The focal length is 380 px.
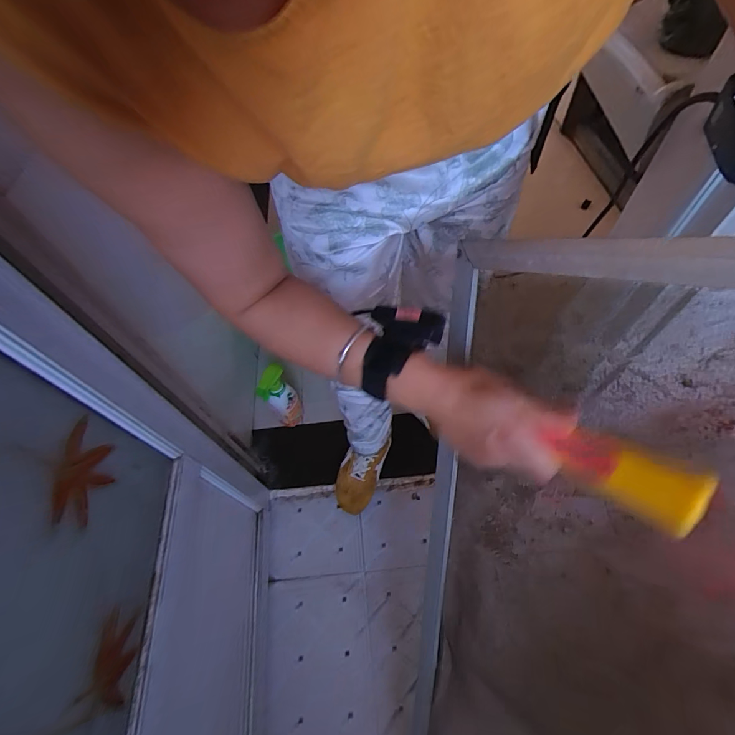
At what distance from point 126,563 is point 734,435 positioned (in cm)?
57.5

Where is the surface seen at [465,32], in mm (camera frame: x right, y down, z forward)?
(48, -164, 186)

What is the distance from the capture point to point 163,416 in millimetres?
514

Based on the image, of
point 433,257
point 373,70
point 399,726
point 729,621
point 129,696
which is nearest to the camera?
point 373,70

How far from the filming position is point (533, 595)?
14.35 inches

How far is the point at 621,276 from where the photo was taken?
262 mm

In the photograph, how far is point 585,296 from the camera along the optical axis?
0.287 meters

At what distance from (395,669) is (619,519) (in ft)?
2.343

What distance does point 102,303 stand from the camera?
0.480 m

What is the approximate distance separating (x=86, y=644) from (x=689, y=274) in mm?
614

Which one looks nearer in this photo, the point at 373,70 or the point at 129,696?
the point at 373,70

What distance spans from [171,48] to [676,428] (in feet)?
1.129

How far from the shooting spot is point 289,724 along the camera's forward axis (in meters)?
0.736

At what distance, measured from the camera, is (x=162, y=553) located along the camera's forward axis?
1.588ft

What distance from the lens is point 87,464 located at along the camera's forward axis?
388mm

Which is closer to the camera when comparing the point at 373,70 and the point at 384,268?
the point at 373,70

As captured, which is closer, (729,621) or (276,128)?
(276,128)

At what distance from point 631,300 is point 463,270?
0.161 metres

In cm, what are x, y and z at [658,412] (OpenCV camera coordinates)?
(19.2, 2.9, 25.1)

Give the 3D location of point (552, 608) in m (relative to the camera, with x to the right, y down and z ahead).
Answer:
(0.169, 0.220, 0.348)

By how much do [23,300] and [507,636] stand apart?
1.810 feet

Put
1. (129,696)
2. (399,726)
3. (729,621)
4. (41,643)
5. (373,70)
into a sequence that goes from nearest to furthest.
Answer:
1. (373,70)
2. (729,621)
3. (41,643)
4. (129,696)
5. (399,726)

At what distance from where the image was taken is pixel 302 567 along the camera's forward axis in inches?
34.64
